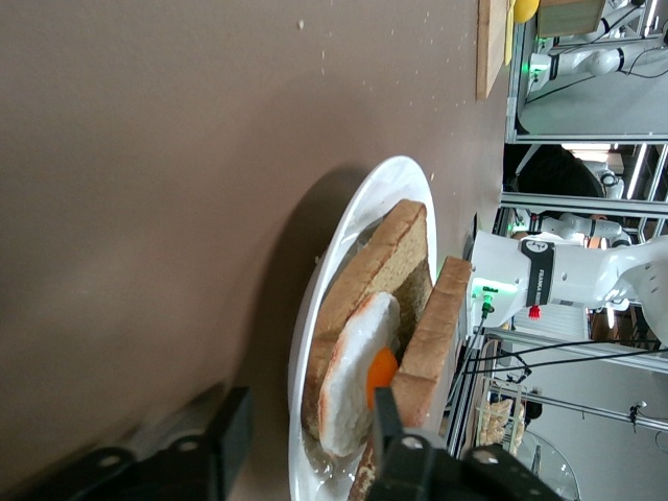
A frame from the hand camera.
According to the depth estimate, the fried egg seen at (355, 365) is 209 millimeters from the camera.
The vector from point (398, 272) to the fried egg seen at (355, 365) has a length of 70 millimeters.
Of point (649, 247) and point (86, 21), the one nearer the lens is point (86, 21).
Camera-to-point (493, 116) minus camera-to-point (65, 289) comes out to 838 millimeters.
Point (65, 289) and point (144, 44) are 70 millimeters apart.
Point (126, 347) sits 118 millimeters from the camera.
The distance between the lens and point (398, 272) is 253 millimeters.
